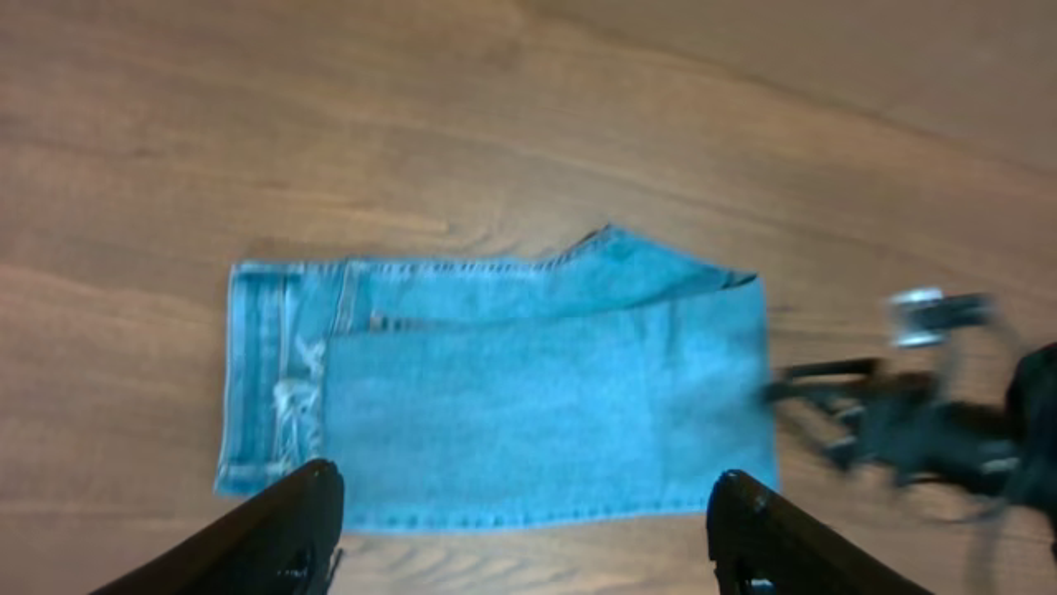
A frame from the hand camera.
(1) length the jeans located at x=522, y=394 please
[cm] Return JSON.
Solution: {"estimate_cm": 49.3}
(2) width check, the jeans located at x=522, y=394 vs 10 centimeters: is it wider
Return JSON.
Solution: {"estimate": true}
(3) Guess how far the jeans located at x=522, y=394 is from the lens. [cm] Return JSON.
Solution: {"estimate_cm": 47.9}
